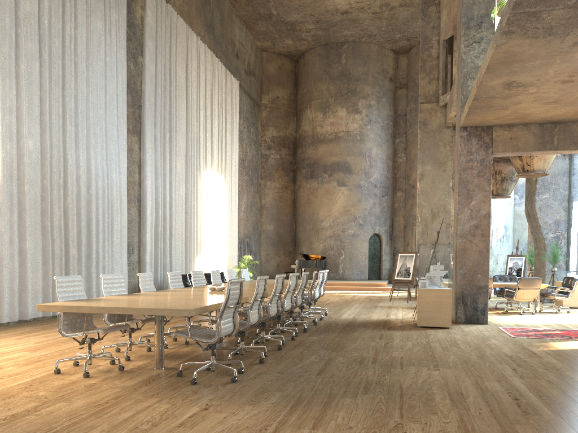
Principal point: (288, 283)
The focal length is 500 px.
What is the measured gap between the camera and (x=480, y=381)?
4.99m

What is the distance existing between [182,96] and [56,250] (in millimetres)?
7668

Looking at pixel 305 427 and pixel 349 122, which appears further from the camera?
pixel 349 122

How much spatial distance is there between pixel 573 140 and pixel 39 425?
32.2 feet

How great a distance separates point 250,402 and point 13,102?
7690 millimetres

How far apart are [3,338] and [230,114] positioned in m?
14.5

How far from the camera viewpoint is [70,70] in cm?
1027

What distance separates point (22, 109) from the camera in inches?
353

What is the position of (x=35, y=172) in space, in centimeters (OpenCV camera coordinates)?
(-478, -209, 934)

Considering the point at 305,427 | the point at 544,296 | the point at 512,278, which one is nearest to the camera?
the point at 305,427

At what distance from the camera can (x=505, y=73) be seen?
691 cm

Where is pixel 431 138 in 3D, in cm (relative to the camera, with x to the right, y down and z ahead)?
(472, -481, 1642)

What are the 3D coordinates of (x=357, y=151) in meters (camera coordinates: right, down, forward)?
(3.22, -6.23, 23.47)

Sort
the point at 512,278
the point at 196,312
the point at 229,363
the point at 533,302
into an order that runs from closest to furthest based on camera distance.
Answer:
the point at 196,312, the point at 229,363, the point at 512,278, the point at 533,302

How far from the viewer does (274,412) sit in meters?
3.92

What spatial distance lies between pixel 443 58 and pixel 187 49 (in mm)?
8241

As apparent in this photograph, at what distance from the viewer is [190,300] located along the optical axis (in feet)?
17.7

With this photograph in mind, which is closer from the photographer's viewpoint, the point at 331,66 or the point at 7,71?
the point at 7,71

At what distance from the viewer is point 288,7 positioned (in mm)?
20204

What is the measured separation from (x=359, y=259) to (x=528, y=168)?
1086 centimetres

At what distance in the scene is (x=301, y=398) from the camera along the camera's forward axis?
433 cm

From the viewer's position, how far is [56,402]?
414 cm

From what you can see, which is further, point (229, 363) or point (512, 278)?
point (512, 278)
